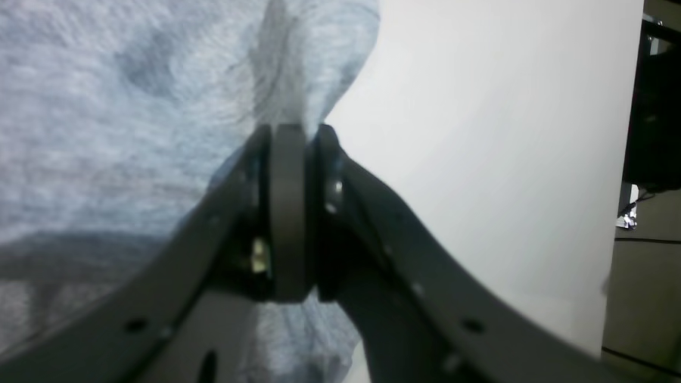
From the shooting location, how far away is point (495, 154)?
28.6cm

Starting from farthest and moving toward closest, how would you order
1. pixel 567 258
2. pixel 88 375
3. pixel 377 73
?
pixel 567 258 → pixel 377 73 → pixel 88 375

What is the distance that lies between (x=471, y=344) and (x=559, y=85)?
31.1 centimetres

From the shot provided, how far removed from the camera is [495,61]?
27.9cm

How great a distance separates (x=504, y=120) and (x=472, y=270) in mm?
105

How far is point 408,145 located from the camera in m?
0.252

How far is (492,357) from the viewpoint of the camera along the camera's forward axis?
52 millimetres

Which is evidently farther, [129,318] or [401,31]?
[401,31]

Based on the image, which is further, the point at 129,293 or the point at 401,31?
the point at 401,31

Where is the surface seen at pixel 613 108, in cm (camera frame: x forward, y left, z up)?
(34.3, -22.3, 6.8)

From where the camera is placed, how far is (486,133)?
281mm

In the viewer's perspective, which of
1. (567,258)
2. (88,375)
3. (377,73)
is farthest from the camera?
(567,258)

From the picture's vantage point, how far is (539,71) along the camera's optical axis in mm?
299

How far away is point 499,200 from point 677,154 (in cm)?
87.5

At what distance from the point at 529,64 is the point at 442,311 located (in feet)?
0.930

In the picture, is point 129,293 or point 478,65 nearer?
point 129,293

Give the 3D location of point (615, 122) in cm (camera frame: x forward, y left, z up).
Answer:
(34.5, -22.7, 5.7)

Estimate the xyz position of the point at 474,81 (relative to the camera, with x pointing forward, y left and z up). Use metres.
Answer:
(0.272, -0.087, 0.072)

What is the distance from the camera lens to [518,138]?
295 millimetres

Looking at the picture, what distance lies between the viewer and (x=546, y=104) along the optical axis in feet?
1.004

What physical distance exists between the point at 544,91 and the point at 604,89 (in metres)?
0.072

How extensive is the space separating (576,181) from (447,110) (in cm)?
13.9

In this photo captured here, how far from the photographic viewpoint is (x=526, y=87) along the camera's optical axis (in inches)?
11.59
